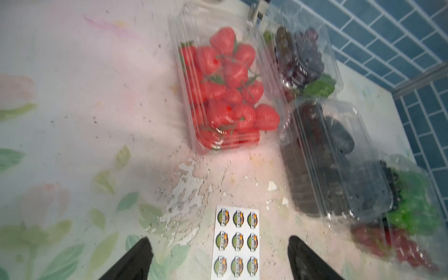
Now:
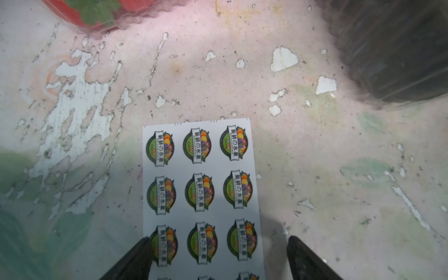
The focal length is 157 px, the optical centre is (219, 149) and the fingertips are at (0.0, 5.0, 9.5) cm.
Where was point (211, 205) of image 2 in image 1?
[241, 248]
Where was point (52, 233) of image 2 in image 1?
[168, 254]
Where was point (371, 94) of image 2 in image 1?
[299, 208]
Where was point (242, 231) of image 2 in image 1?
[253, 262]
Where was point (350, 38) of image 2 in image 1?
[294, 185]
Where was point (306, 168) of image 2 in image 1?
[276, 236]
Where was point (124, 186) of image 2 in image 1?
[206, 233]
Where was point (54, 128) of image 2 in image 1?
[175, 196]
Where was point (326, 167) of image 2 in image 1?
[283, 236]
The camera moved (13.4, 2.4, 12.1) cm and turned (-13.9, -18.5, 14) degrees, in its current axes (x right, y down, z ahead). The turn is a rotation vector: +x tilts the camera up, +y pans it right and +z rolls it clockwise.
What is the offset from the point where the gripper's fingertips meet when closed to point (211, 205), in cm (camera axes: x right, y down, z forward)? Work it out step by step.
Match in image 1: (241, 248)
Lens distortion: small
Corrected for the turn = (241, 248) rotated by (13.9, 18.5, -14) degrees = (311, 195)
Parallax in x = 311 - 211 = 100 px
Pixels from centre = 311 - 219 = 92 px
Depth = (focal length * move right - pixels from centre * move ahead) / parallax = (157 * 13.4 - 92 * 12.1) / 100 = (2103.8 - 1113.2) / 100 = 990.6 / 100 = 9.9 cm
Right of the camera ~ -0.5 cm
Down from the camera ~ 3.3 cm
Offset = (right, down, depth) - fingertips = (-0.5, 3.3, 9.9) - (0.0, 5.0, 9.5) = (-0.5, -1.7, 0.4) cm
Between the fingers? maybe
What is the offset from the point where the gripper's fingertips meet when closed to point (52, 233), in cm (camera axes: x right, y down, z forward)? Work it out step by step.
Match in image 1: (168, 254)
Lens distortion: small
Corrected for the turn = (168, 254) rotated by (13.9, 18.5, -14) degrees = (241, 206)
Parallax in x = 241 - 52 = 189 px
Pixels from centre = 241 - 219 = 22 px
Depth = (focal length * move right - pixels from centre * move ahead) / parallax = (157 * 13.4 - 22 * 12.1) / 189 = (2103.8 - 266.2) / 189 = 1837.6 / 189 = 9.7 cm
Right of the camera ~ -10.4 cm
Down from the camera ~ 4.8 cm
Offset = (right, down, depth) - fingertips = (-10.4, 4.8, 9.7) - (0.0, 5.0, 9.5) = (-10.4, -0.2, 0.2) cm
Between the fingers? no
